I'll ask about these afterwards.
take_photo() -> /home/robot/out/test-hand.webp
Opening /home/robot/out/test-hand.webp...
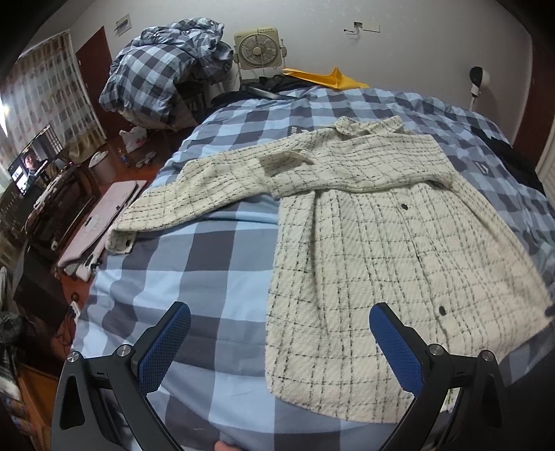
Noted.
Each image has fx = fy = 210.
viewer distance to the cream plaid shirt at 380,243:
31 centimeters
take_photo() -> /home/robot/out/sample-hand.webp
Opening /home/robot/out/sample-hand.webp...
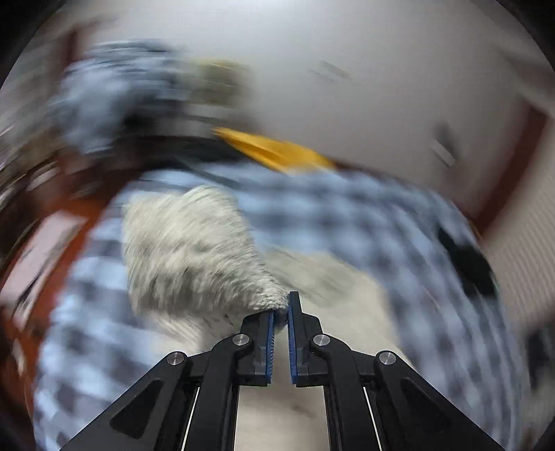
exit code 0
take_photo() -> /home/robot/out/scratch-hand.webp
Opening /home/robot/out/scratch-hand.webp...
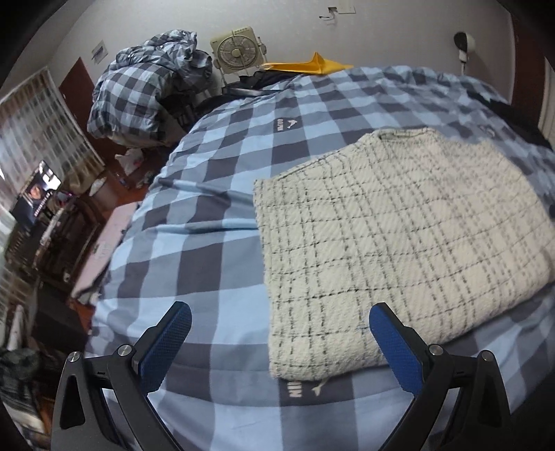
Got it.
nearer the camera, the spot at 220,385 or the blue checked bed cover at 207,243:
the spot at 220,385
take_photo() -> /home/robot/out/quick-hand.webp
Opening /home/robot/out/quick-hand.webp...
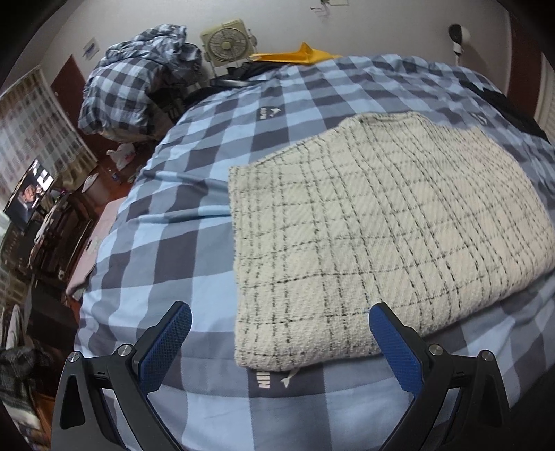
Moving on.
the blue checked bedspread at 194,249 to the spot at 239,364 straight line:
17 centimeters
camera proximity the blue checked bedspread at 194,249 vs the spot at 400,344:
the spot at 400,344
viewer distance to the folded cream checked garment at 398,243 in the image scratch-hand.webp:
24 centimeters
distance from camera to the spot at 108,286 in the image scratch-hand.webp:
33 centimeters
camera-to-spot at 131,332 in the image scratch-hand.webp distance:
25 centimeters
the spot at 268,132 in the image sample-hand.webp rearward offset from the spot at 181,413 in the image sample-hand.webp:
178 centimeters
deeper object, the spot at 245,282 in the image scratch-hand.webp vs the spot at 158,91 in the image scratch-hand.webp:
the spot at 158,91 in the image scratch-hand.webp
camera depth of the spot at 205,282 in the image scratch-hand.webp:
28 centimeters
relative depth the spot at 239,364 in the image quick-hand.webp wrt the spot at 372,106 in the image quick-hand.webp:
-23 centimeters
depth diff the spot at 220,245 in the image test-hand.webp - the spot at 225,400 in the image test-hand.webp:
14 centimeters
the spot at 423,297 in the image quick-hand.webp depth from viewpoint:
17 centimeters
